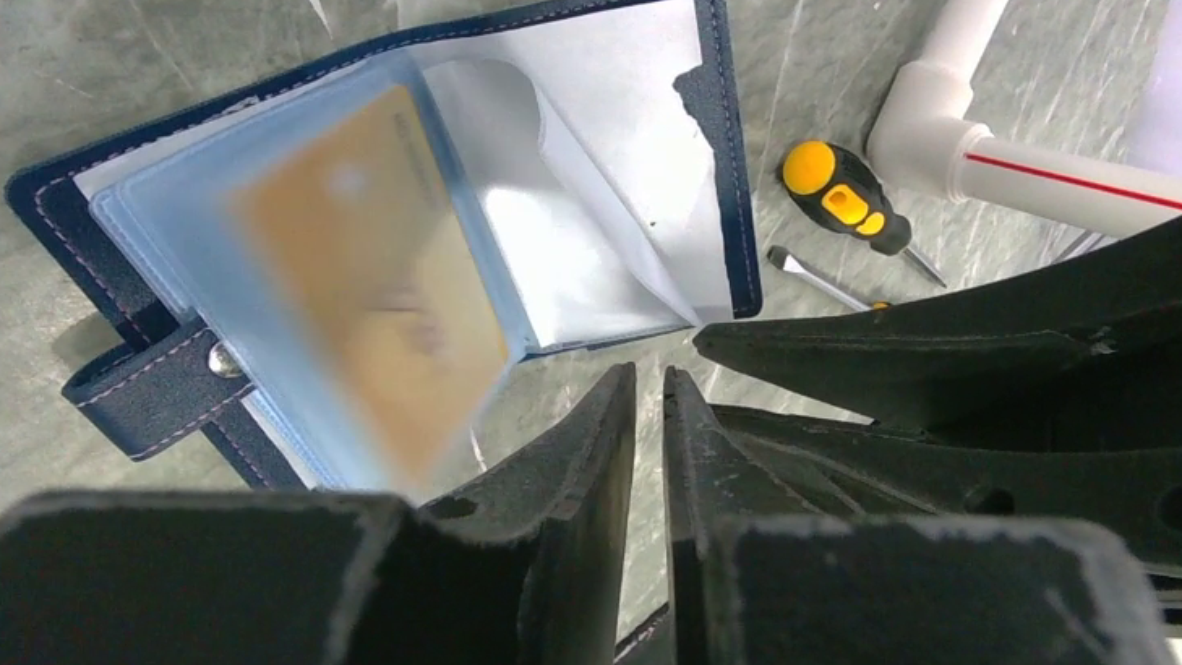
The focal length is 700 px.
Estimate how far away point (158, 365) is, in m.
0.144
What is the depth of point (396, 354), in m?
0.189
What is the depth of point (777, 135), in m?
0.272
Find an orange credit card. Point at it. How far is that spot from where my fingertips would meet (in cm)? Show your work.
Where the fingertips would meet: pixel (648, 380), depth ≈ 14.9 cm
Orange credit card: pixel (347, 219), depth ≈ 16.8 cm
Ahead = object depth − fingertip depth = 16.8 − 14.9 = 1.9 cm
Right of the fingertips ≈ -7.3 cm
Down from the fingertips ≈ -3.6 cm
Straight-line distance = √(ahead² + right² + down²) = √(1.9² + (-7.3)² + (-3.6)²) = 8.4 cm
